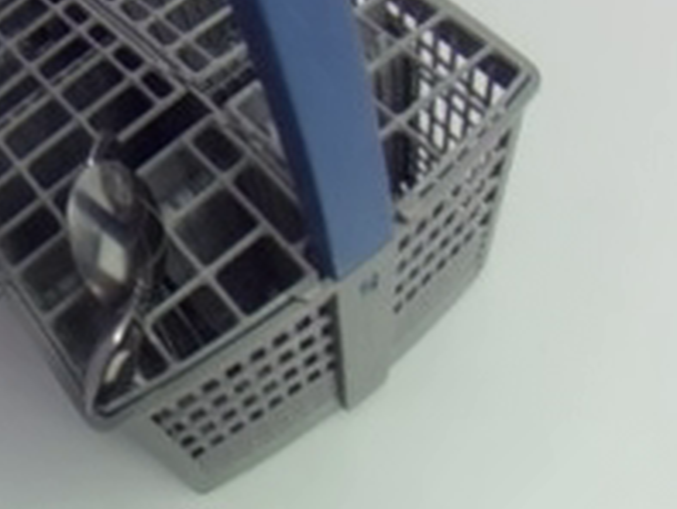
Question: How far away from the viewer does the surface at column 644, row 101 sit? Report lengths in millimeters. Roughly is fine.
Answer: 344

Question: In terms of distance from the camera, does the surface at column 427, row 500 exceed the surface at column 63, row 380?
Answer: yes

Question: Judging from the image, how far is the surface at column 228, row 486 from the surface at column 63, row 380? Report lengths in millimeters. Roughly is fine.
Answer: 119

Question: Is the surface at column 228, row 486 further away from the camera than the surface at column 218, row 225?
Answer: yes

